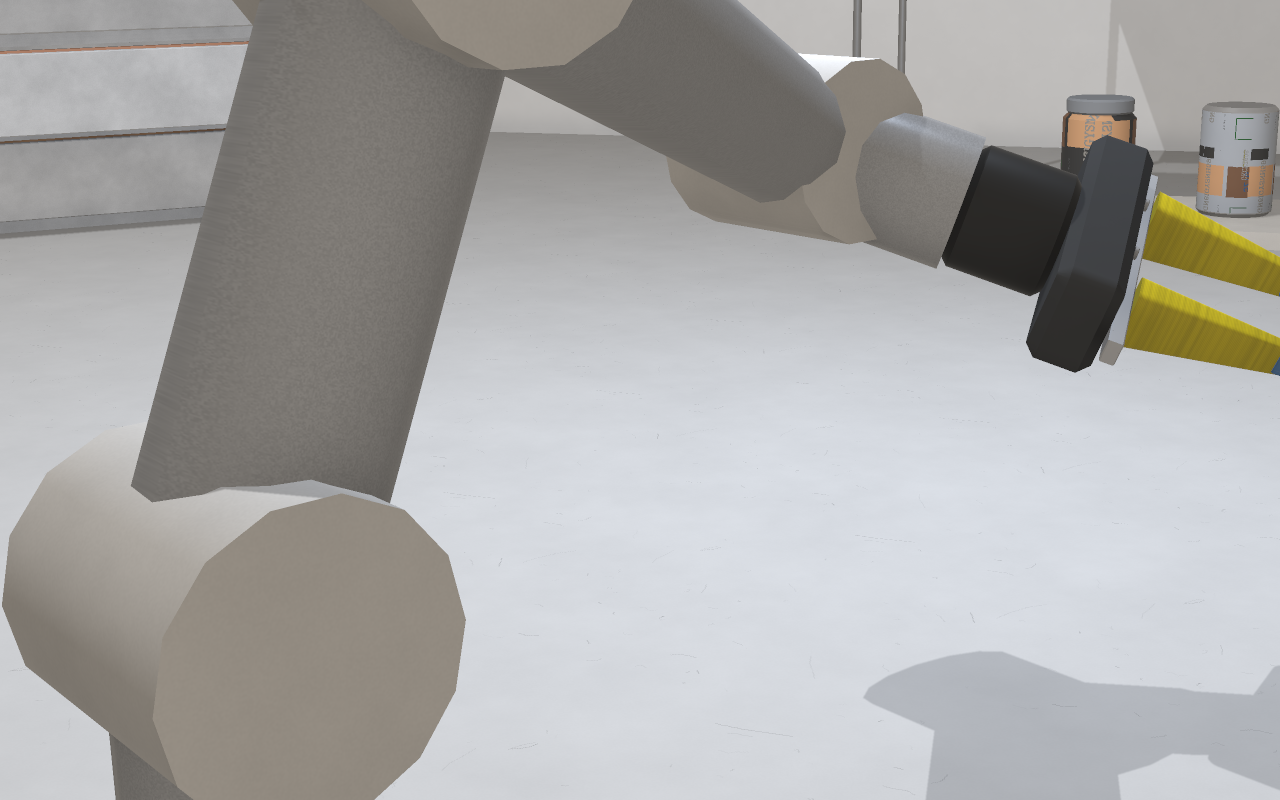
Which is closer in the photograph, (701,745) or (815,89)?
(815,89)

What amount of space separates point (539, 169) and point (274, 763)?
6.630 feet

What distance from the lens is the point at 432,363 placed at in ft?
4.265

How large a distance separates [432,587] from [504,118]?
8.031 feet

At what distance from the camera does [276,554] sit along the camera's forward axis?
34.1cm

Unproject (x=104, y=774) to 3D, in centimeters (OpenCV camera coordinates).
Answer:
(-20.4, 14.3, 67.2)

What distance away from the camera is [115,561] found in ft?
1.156

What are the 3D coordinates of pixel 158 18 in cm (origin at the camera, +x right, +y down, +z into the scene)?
(-52.0, -41.2, 190.0)

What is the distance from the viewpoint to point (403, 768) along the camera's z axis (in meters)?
0.371

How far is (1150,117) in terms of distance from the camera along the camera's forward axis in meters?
2.428

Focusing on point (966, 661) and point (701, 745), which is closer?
point (701, 745)

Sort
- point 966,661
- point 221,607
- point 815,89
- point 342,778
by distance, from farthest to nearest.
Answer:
point 966,661
point 815,89
point 342,778
point 221,607

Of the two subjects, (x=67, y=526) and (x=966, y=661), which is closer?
(x=67, y=526)

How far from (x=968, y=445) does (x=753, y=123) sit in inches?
21.87

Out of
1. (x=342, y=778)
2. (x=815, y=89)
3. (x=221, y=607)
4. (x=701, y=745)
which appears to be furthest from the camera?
(x=701, y=745)

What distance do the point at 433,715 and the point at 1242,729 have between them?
432mm

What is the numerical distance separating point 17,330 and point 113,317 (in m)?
0.079

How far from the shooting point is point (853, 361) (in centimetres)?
128.8

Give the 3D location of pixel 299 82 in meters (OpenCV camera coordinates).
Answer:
(-0.068, -0.064, 0.353)

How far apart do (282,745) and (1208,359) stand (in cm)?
42.9

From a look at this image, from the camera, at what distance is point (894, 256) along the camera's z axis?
1.690 metres

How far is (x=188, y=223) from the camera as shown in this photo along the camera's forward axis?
1.942 metres

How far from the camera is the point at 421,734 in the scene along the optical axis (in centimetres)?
37.2
